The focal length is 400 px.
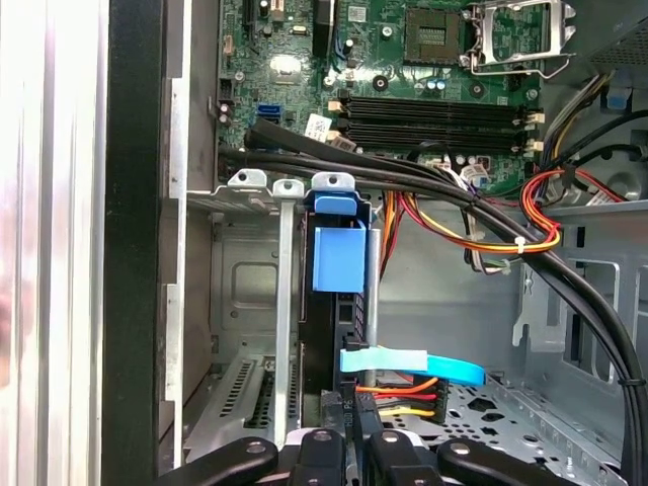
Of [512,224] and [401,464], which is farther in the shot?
[512,224]

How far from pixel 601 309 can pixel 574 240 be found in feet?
0.250

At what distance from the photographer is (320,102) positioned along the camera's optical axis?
0.976 feet

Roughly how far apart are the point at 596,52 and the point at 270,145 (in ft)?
0.742

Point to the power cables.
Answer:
(476, 228)

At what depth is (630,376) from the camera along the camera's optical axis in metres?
0.194

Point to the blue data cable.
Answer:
(415, 366)

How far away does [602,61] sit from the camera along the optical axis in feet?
0.905

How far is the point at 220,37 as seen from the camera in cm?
29.2

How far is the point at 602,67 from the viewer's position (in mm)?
287

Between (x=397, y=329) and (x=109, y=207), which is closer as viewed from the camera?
(x=109, y=207)

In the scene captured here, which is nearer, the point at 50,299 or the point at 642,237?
the point at 642,237

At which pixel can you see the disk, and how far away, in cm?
(339,305), 16.8 cm

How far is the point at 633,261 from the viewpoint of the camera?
21.7 centimetres

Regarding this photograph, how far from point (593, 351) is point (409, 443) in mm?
264

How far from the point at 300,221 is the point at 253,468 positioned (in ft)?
0.321

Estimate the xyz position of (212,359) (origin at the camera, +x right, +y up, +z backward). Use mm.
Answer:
(-86, -86, -305)

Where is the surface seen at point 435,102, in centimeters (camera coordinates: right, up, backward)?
(8.4, 10.8, -29.9)

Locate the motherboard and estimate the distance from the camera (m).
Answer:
(405, 82), 0.301 m

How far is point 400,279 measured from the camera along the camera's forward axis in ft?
1.064

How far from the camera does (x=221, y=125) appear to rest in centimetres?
29.2
